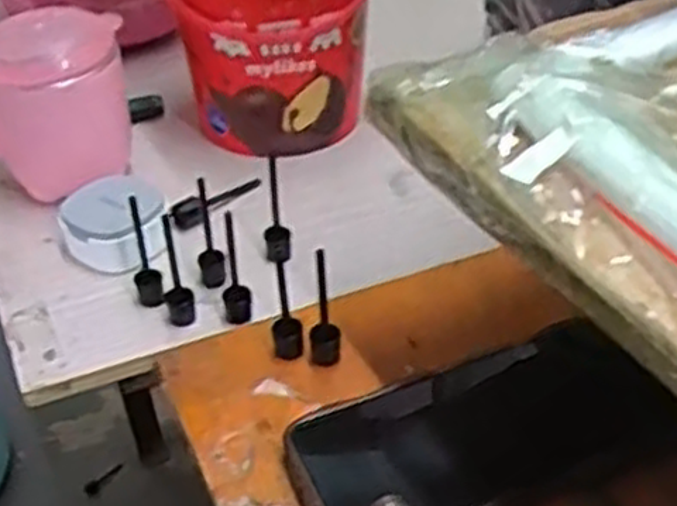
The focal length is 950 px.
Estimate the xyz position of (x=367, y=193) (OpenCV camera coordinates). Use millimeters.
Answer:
(17, -35, 567)

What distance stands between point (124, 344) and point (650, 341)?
0.286 m

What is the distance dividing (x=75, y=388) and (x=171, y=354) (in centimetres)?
5.0

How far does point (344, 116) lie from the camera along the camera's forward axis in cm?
60.3

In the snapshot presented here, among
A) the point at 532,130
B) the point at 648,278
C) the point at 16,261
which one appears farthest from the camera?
the point at 16,261

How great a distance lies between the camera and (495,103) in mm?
353

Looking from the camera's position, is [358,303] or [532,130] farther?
[358,303]

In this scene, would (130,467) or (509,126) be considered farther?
(130,467)

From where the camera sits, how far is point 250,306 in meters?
0.483

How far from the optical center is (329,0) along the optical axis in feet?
1.779

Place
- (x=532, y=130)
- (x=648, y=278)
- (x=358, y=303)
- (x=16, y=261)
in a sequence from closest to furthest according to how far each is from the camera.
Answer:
(x=648, y=278) → (x=532, y=130) → (x=358, y=303) → (x=16, y=261)

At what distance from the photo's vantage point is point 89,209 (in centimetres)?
52.6

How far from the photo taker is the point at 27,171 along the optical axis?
0.629 meters

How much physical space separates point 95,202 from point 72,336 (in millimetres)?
83

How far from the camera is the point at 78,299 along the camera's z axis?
19.61 inches

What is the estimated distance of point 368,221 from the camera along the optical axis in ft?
1.816

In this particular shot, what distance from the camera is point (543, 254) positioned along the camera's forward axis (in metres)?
0.314

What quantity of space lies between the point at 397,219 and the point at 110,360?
0.623ft

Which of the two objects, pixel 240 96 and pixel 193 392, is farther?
pixel 240 96

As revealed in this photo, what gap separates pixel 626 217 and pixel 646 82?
85mm

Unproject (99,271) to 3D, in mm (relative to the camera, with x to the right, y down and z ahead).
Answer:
(-129, 10, 514)

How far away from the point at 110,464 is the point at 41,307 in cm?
87.9

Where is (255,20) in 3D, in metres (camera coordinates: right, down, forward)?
(-0.046, -0.128, 0.537)
